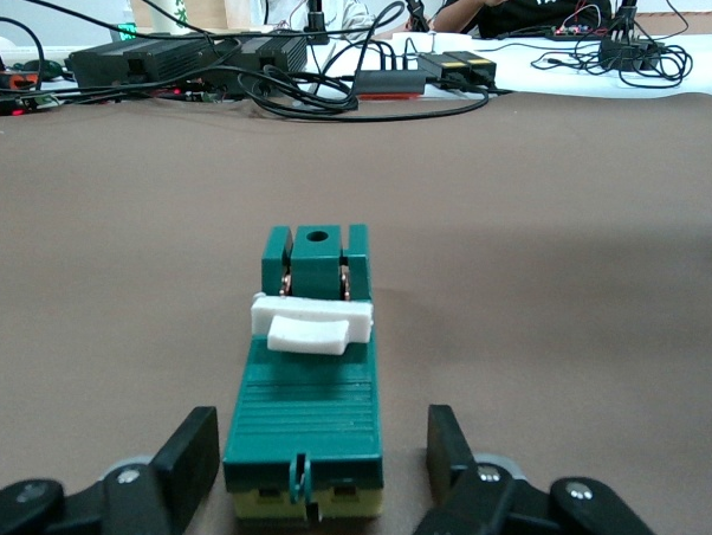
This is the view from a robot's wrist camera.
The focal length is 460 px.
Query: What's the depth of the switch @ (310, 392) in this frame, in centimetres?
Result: 13.9cm
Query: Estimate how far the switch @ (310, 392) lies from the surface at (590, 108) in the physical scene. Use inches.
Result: 21.0in
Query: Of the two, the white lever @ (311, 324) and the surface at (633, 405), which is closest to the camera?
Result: The white lever @ (311, 324)
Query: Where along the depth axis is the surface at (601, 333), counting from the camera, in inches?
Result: 8.0in
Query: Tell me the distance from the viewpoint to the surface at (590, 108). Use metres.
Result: 0.528m
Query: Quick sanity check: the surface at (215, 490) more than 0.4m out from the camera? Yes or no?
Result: No
